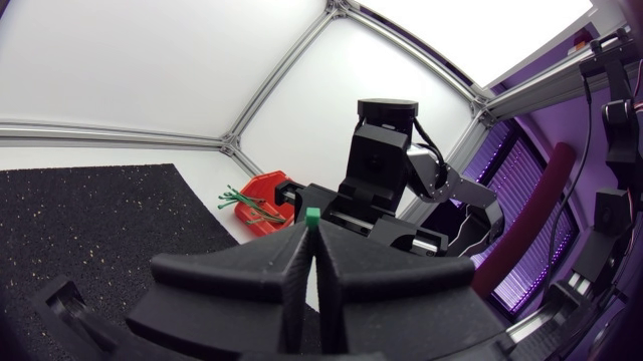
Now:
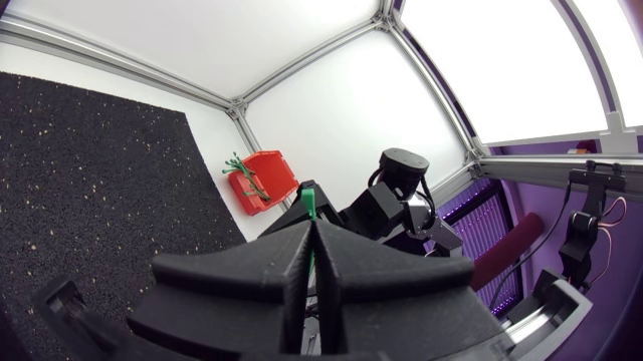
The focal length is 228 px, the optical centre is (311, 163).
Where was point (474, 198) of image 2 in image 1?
[499, 150]
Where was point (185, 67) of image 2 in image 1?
[161, 121]
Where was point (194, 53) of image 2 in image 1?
[164, 105]
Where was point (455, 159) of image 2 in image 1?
[462, 116]
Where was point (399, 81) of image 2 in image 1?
[376, 59]
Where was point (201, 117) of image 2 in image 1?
[192, 163]
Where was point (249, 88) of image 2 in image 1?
[235, 120]
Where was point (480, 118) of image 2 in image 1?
[468, 62]
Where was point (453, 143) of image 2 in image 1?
[454, 100]
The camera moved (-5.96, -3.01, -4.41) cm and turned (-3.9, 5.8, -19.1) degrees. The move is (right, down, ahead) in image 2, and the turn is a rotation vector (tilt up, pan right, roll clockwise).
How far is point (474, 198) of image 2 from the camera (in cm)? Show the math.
In image 1: (499, 150)
Lens distortion: too large to triangulate
Depth ≈ 228.5 cm
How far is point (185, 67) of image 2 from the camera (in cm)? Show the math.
In image 1: (161, 121)
Lens distortion: too large to triangulate
Depth ≈ 54.2 cm
